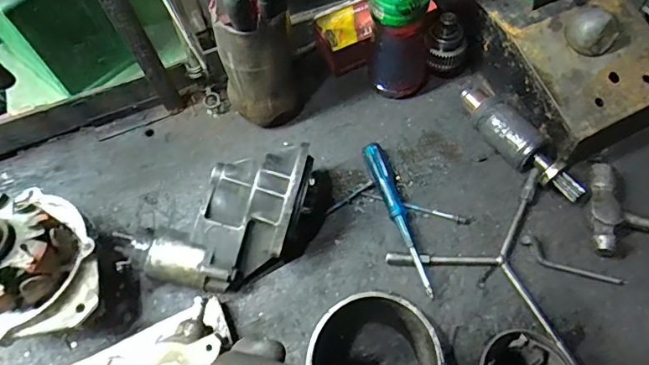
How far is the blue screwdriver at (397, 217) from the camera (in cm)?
55.9
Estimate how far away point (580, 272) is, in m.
0.526
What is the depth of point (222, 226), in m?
0.461
